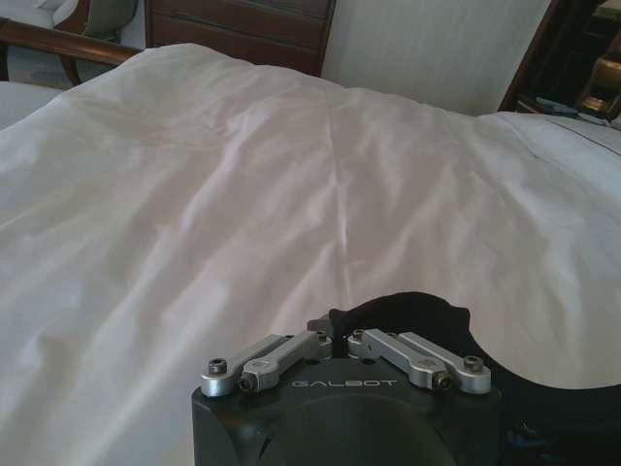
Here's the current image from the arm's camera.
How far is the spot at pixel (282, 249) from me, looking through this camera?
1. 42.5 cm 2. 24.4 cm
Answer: 1
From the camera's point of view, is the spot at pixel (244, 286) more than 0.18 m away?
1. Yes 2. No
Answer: 1
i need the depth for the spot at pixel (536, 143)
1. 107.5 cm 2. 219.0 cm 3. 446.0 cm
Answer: 1
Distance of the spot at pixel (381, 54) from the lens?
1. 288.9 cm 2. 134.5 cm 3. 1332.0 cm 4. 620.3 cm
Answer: 1
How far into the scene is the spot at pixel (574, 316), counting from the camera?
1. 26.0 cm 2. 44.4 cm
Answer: 2
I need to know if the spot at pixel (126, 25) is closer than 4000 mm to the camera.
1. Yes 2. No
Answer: 1
